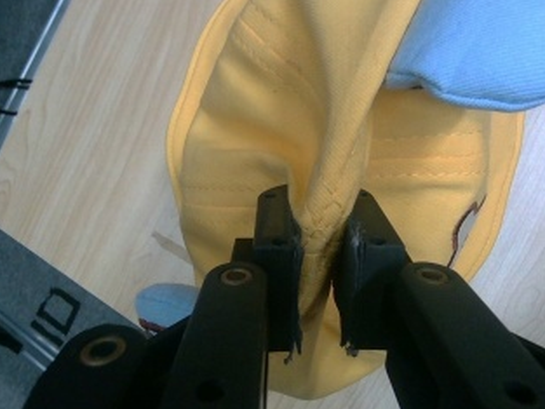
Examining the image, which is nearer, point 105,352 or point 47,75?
point 105,352

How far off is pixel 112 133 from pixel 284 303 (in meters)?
0.33

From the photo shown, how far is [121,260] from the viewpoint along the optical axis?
35.3 centimetres

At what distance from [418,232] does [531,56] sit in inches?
2.27

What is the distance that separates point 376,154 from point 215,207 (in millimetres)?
61

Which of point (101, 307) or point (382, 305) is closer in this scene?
point (382, 305)

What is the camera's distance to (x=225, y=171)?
13.5 cm

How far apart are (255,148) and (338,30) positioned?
0.171 ft

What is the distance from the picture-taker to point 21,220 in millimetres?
379

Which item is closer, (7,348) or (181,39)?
(181,39)

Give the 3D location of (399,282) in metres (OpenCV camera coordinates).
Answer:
(0.025, 0.015, 0.074)

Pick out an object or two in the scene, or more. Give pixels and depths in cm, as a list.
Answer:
- soft yellow cloth hat [256, 127]: 12.4 cm

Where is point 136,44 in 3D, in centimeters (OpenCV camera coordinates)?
(-12.8, -15.1, 35.5)

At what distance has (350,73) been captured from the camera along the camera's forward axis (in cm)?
8.1

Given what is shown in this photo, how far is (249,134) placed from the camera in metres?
0.13

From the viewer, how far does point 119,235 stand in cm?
35.4

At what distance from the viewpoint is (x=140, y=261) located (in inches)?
13.71

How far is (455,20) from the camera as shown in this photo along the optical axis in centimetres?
7.5
